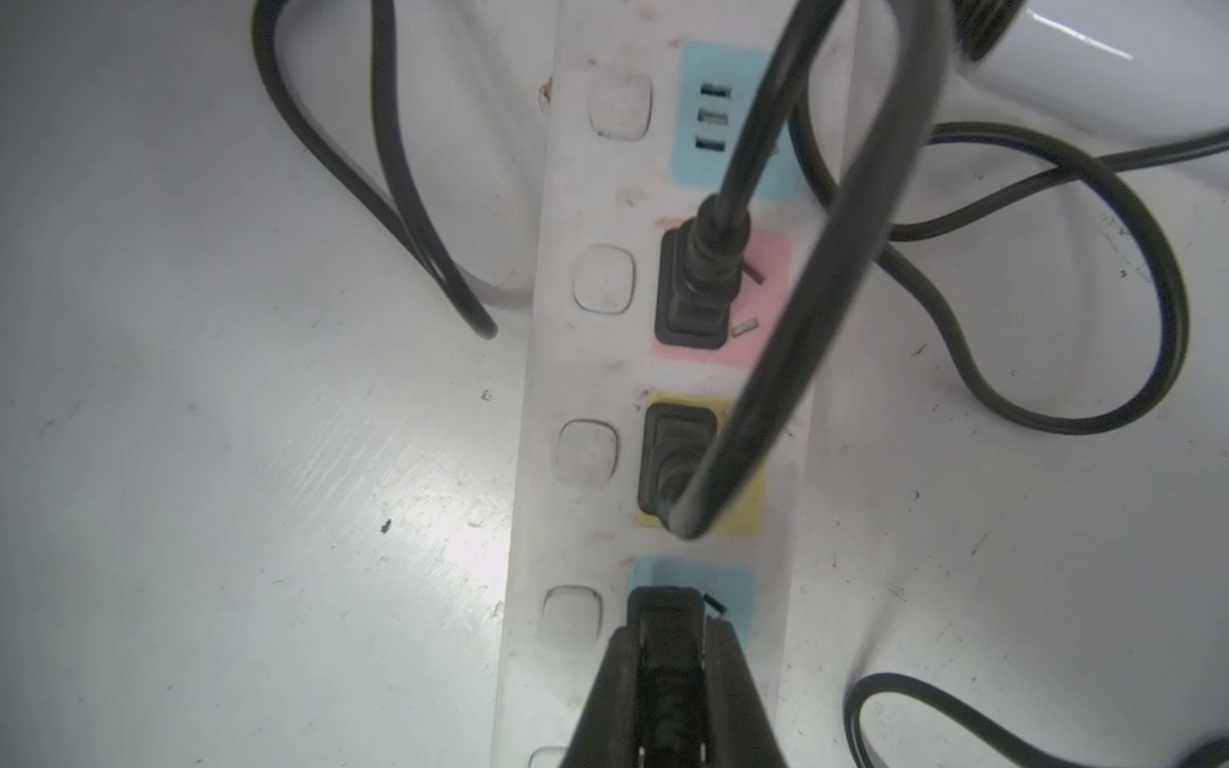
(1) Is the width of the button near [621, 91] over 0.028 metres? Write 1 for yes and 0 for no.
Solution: 0
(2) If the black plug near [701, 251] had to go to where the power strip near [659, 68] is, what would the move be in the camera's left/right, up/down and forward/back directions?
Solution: Left by 0.008 metres, then up by 0.054 metres, then forward by 0.027 metres
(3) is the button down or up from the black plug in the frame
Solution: Up
